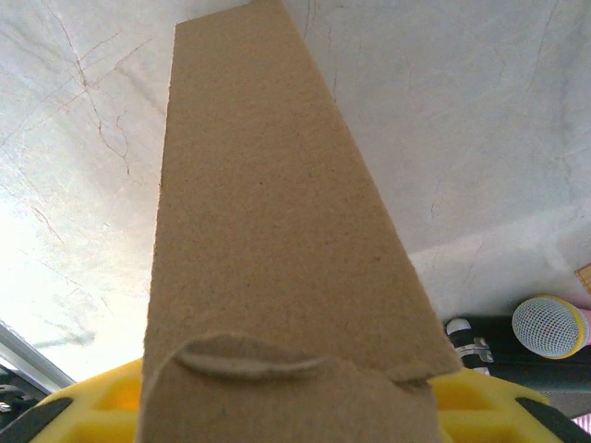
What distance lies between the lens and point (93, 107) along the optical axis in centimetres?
16.5

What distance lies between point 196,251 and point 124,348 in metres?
0.345

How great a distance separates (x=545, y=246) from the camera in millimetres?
268

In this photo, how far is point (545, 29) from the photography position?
0.150 meters

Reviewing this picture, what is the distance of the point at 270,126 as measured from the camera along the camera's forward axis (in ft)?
0.285

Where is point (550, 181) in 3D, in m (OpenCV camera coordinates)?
(0.157, -0.025, 0.217)

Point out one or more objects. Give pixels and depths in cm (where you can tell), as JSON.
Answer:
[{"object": "cardboard", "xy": [268, 240], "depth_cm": 6.6}, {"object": "mesh-headed microphone", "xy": [553, 326]}]

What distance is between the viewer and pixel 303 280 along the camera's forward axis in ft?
0.198

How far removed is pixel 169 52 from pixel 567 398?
44.2 cm

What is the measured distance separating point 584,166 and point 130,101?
249 millimetres

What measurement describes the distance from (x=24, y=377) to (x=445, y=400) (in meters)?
0.483

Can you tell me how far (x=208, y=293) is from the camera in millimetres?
60

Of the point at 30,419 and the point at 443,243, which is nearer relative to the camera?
the point at 30,419

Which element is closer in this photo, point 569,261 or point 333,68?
point 333,68

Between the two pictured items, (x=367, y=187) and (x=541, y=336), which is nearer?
(x=367, y=187)

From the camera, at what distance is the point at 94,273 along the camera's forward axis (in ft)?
0.854

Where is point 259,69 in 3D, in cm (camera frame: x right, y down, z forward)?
(-0.9, -4.4, 10.3)

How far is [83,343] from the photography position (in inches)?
13.48
